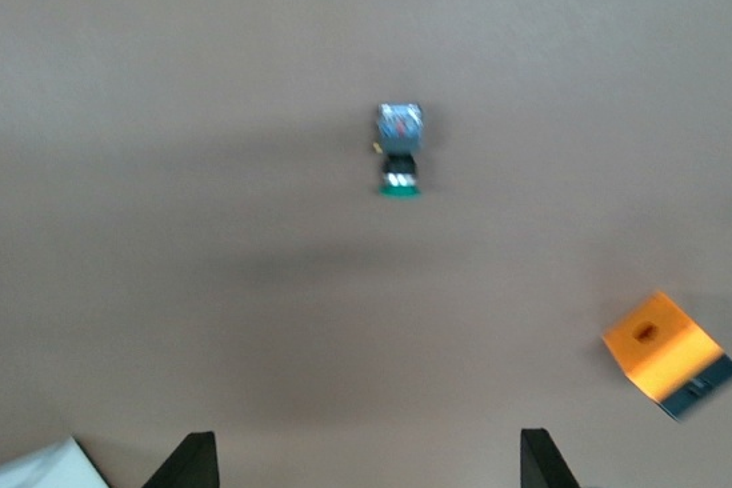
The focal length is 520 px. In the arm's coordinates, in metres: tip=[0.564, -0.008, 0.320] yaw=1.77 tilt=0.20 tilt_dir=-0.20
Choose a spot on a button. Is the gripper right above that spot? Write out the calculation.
Button: at (400, 150)
Where the gripper would land: (416, 209)
Offset right in the picture ≈ -0.012 m
Offset up in the picture ≈ 0.057 m
Picture right, in the arm's axes = (cos(yaw), sin(yaw)) = (cos(1.77), sin(1.77)) = (-0.198, 0.980)
Picture up, in the arm's axes = (-sin(yaw), cos(yaw)) = (-0.980, -0.198)
Move = offset right × picture right + offset up × picture up = -0.012 × (-0.198, 0.980) + 0.057 × (-0.980, -0.198) = (-0.053, -0.023) m
New position = tip + move = (0.564, -0.008) + (-0.053, -0.023) = (0.511, -0.031) m
Distance to move = √((-0.053)² + (-0.023)²) = 0.058 m
Lined up (within 0.02 m)? 0.058 ≥ 0.02, so no
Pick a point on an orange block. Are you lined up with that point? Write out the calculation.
Orange block: at (667, 356)
Where the gripper would land: (416, 209)
Offset right in the picture ≈ 0.214 m
Offset up in the picture ≈ -0.109 m
Picture right, in the arm's axes = (cos(yaw), sin(yaw)) = (cos(1.77), sin(1.77)) = (-0.198, 0.980)
Picture up, in the arm's axes = (-sin(yaw), cos(yaw)) = (-0.980, -0.198)
Move = offset right × picture right + offset up × picture up = 0.214 × (-0.198, 0.980) + (-0.109) × (-0.980, -0.198) = (0.064, 0.231) m
New position = tip + move = (0.564, -0.008) + (0.064, 0.231) = (0.628, 0.223) m
Distance to move = √(0.064² + 0.231²) = 0.240 m
Lined up (within 0.02 m)? 0.240 ≥ 0.02, so no
